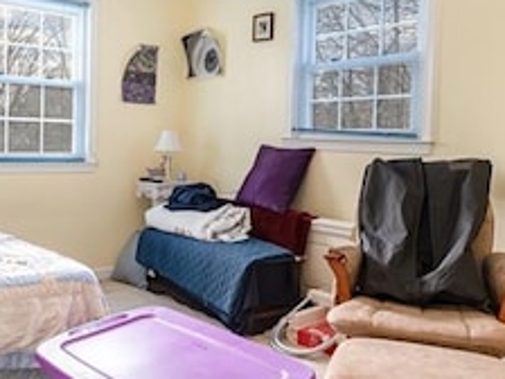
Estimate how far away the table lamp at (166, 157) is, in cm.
450.8
